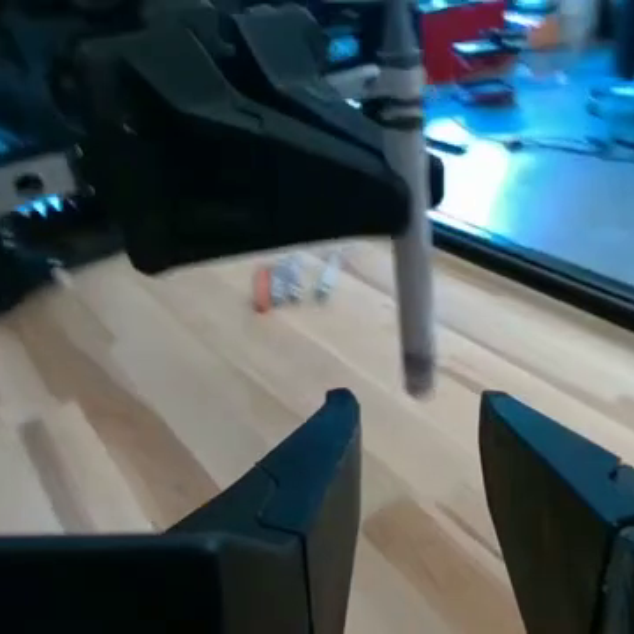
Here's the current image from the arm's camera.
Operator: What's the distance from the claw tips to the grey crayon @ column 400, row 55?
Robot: 2.7 in
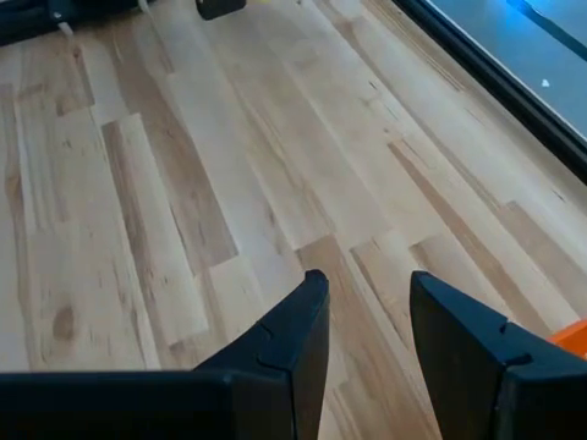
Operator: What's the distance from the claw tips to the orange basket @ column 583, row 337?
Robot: 8.5 in
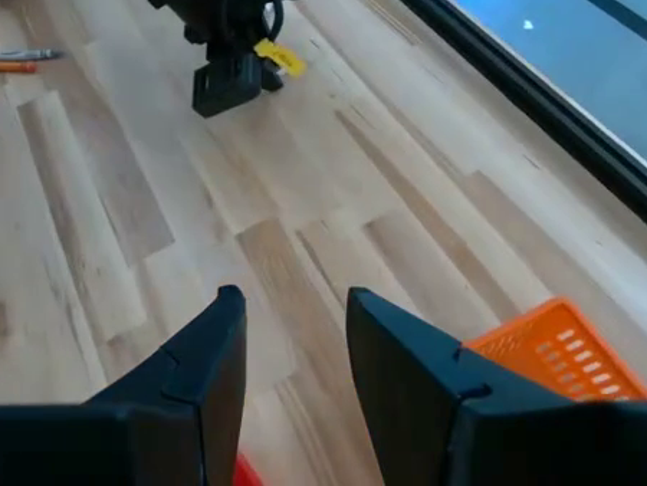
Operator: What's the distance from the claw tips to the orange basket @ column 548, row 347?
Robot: 10.3 in
